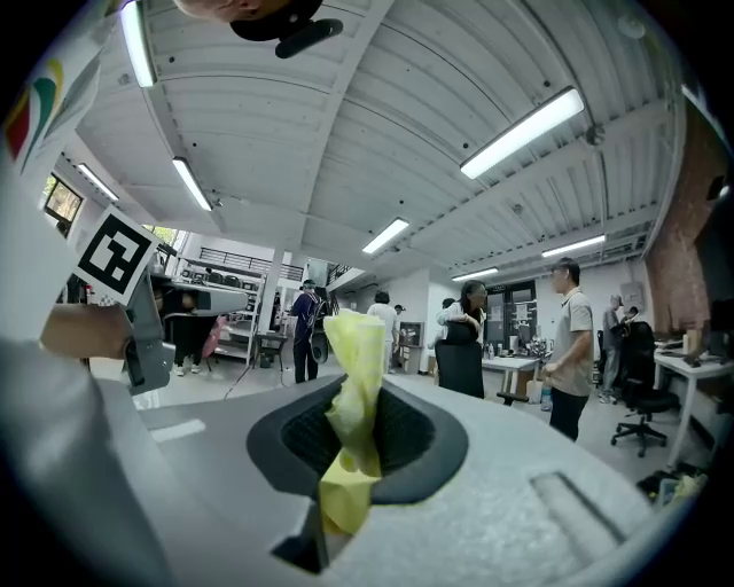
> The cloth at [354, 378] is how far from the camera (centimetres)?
8 cm or so.
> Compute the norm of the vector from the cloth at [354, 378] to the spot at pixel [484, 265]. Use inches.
Estimated: 182 in.
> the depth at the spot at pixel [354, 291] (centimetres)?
589 cm, roughly.
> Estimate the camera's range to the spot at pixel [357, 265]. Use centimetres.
448 cm or so.
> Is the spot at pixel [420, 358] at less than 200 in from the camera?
yes
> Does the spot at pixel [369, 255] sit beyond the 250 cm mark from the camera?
yes
